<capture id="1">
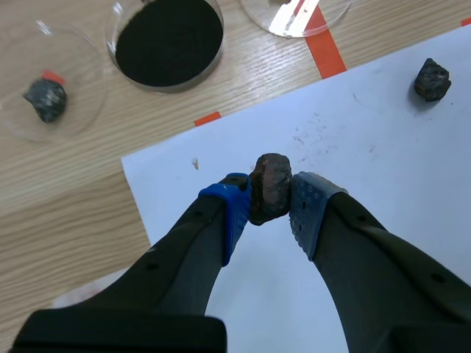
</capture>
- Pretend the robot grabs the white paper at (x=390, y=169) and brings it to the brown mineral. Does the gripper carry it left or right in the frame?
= left
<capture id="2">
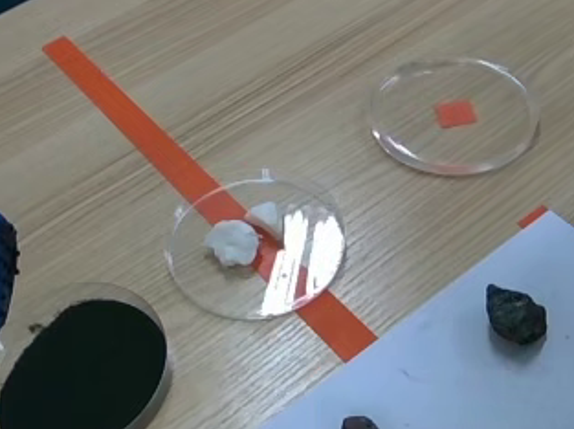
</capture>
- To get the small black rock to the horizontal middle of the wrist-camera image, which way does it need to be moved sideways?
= left
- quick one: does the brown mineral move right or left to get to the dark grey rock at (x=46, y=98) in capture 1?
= left
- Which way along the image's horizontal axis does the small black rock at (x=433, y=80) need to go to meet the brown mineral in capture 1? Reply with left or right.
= left
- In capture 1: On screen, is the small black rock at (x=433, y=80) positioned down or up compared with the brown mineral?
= up
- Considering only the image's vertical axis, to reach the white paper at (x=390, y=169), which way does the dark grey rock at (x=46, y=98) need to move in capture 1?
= down
